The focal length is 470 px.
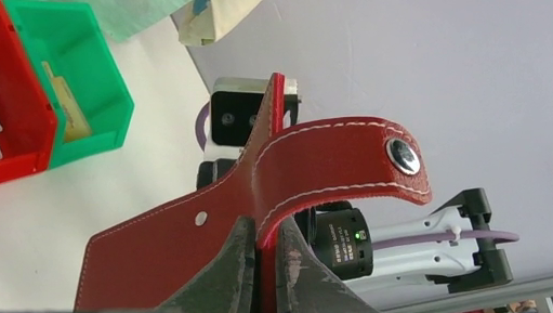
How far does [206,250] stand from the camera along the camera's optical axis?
16.2 cm

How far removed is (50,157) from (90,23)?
181mm

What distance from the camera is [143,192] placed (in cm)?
65.6

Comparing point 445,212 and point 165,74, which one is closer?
point 445,212

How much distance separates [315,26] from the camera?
0.85 m

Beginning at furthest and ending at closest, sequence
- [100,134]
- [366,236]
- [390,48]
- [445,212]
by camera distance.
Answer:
[390,48], [100,134], [445,212], [366,236]

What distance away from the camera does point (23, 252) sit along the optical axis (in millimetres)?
482

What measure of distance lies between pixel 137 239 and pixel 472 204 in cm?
36.3

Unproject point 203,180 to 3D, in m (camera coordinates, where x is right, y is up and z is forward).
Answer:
(-0.046, -0.015, 0.293)

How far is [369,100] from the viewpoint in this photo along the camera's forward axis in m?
0.86

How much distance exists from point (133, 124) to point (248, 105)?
16.98 inches

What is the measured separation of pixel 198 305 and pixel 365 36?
0.80m

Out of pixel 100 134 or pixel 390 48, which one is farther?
pixel 390 48

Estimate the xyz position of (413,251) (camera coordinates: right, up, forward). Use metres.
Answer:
(0.128, -0.089, 0.434)

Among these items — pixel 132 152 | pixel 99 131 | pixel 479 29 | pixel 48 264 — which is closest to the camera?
pixel 48 264

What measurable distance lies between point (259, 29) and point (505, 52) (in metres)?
0.43

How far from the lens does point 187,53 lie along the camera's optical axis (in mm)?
878

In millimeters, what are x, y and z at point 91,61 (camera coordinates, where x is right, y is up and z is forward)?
(-233, 120, 586)

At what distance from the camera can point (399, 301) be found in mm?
970

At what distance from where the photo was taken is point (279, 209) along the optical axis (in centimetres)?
11.7

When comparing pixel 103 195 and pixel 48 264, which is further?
pixel 103 195

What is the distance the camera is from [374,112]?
0.86 m

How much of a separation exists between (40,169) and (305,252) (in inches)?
18.42
